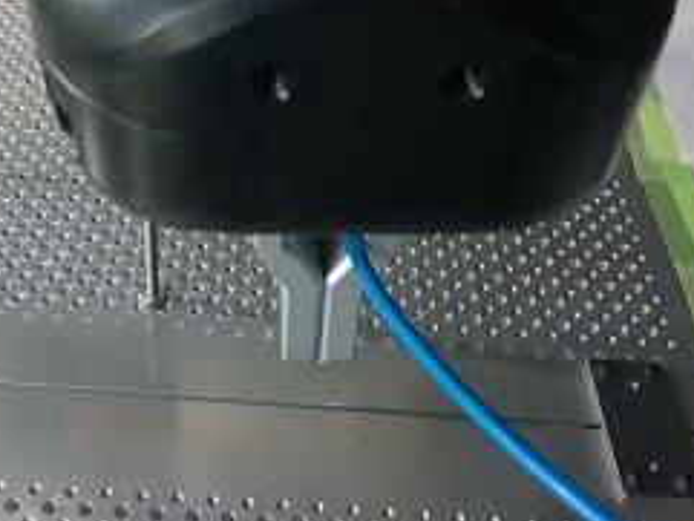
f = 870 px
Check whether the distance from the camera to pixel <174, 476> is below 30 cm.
no
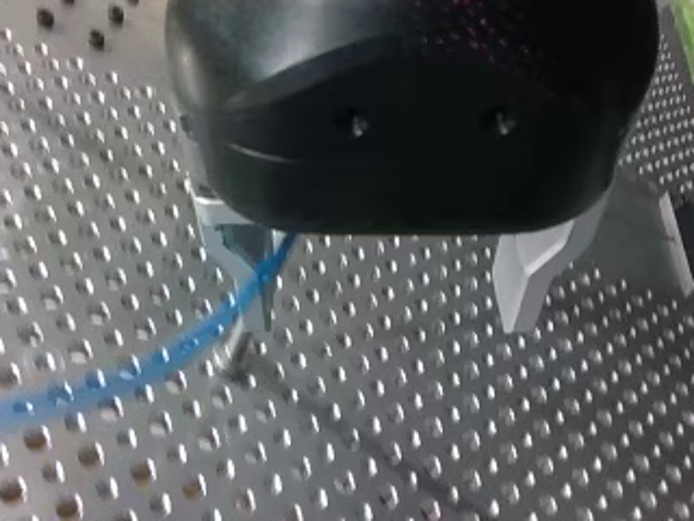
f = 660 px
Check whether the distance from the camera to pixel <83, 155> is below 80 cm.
yes
